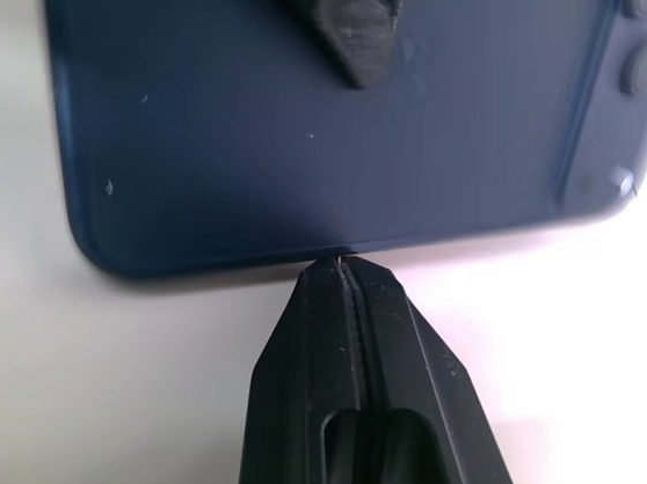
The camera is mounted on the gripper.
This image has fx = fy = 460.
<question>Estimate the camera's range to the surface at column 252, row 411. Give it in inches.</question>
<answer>Roughly 2.4 inches.</answer>
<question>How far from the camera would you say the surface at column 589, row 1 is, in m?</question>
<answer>Roughly 0.104 metres.</answer>
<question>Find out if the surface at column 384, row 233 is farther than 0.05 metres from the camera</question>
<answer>Yes.</answer>
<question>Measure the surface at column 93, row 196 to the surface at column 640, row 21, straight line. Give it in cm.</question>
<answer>Roughly 12.6 centimetres.</answer>
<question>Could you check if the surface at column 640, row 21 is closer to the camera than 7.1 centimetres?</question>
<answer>No.</answer>
